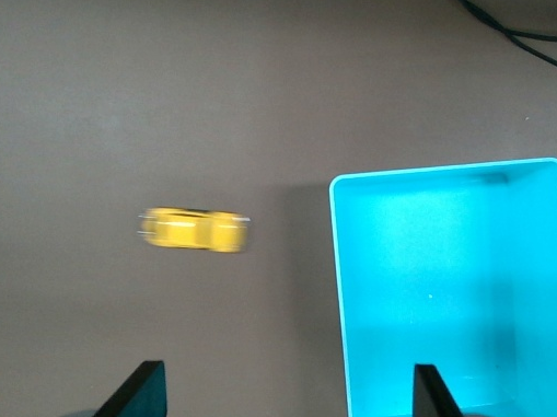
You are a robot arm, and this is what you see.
required jaw opening for the yellow beetle car: 0.047 metres
est. length of the yellow beetle car: 0.125 metres
3D distance between the teal bin @ <453, 253> and the yellow beetle car @ <217, 231>: 0.289 metres
camera-to-yellow beetle car distance: 0.495 metres
the teal bin depth: 0.526 metres
